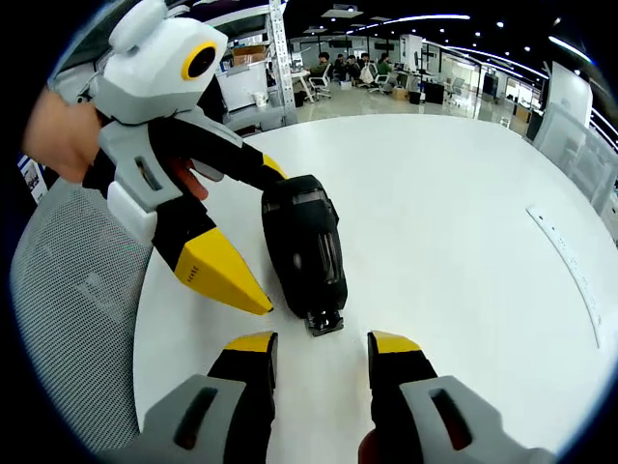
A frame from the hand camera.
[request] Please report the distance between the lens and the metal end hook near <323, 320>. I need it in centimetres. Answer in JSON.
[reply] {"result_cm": 13.8}
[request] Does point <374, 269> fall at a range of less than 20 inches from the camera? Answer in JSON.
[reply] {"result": true}
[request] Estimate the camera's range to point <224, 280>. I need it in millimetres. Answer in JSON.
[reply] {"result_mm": 75}
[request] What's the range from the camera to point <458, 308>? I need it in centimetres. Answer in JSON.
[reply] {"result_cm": 13.9}
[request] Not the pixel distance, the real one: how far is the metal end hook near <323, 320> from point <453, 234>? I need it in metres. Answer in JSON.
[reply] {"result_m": 0.166}
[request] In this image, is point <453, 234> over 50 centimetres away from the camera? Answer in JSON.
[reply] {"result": false}
